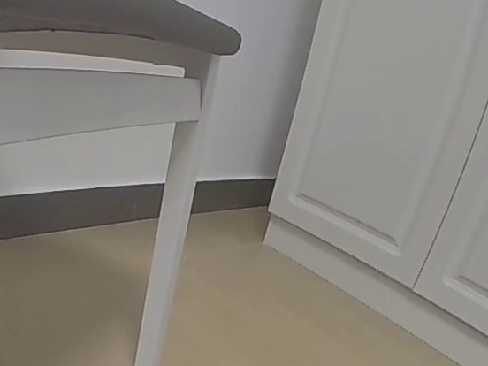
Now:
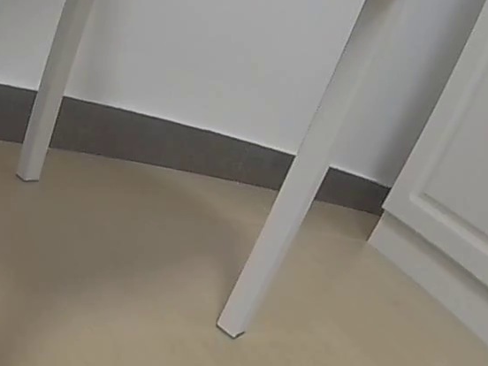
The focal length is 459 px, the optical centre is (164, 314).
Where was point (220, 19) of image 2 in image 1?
hidden
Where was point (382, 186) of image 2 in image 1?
[268, 184]
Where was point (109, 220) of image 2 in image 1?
[30, 311]
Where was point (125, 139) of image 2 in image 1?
[27, 217]
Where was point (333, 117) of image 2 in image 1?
[172, 225]
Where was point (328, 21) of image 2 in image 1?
hidden
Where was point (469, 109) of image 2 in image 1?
[323, 110]
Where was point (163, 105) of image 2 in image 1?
[53, 179]
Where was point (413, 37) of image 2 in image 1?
[266, 44]
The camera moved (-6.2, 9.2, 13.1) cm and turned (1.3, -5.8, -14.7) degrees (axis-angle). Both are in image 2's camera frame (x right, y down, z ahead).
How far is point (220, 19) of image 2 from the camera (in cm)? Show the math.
In image 1: hidden, so can't triangulate
Depth ≈ 73.9 cm
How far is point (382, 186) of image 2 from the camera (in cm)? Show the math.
In image 1: (268, 184)
Lens distortion: too large to triangulate
Depth ≈ 119.4 cm
